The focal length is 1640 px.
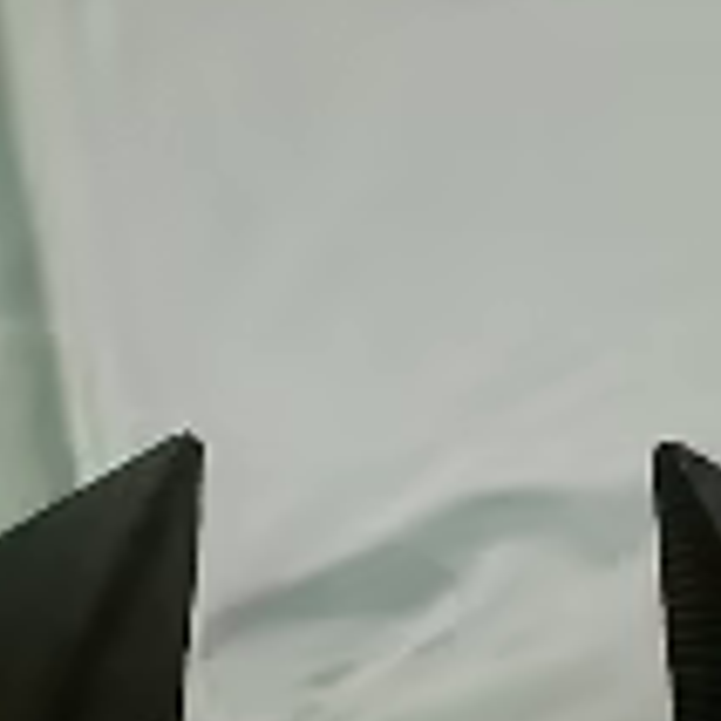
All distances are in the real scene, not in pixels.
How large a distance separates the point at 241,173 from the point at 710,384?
0.381 feet

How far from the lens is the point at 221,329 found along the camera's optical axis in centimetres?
24.9

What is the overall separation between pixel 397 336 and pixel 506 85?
45 mm

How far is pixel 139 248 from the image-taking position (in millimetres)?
234

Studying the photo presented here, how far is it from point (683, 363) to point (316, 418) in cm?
7.7

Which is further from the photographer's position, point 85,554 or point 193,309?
point 193,309

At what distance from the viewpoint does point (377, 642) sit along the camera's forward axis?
0.992ft

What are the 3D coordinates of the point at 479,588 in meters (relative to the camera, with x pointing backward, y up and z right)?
(-0.308, -0.043, 0.022)

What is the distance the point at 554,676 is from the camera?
33.5 centimetres

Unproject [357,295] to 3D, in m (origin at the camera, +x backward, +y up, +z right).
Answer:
(-0.257, 0.010, -0.001)

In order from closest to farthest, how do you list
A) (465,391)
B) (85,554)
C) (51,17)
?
(85,554), (51,17), (465,391)

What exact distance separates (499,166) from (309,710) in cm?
10.9

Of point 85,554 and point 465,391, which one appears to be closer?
point 85,554

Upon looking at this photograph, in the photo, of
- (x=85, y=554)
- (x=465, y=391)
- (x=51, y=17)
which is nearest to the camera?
(x=85, y=554)

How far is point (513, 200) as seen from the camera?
26.2cm

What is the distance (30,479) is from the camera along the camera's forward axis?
0.807 feet

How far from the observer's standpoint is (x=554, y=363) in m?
0.286

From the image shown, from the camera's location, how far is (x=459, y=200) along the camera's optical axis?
0.257 metres

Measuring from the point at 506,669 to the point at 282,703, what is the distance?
51 millimetres

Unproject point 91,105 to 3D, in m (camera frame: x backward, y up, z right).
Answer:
(-0.219, 0.034, -0.036)

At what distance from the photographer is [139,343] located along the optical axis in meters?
0.243

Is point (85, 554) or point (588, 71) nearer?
point (85, 554)

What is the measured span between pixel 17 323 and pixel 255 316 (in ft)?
0.123
